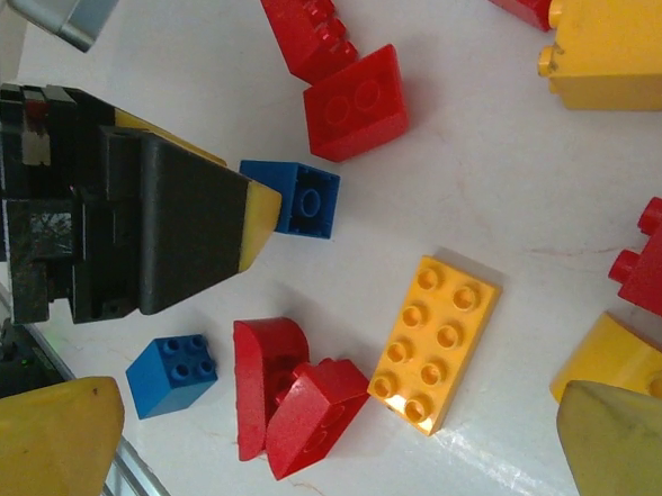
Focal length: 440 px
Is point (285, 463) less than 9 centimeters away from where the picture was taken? No.
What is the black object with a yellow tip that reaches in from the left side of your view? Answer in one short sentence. It looks like a robot gripper finger with a yellow tip.
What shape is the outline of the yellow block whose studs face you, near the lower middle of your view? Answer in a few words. A long rectangle
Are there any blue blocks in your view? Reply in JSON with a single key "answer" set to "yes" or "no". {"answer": "yes"}
